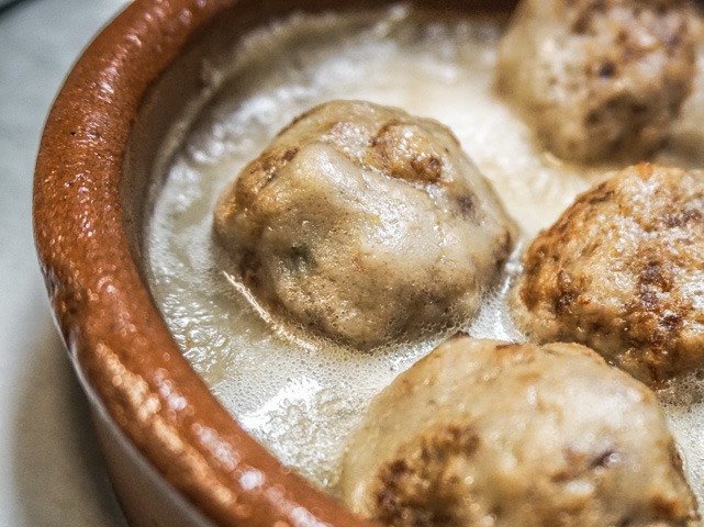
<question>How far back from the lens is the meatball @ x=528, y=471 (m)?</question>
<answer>0.157</answer>
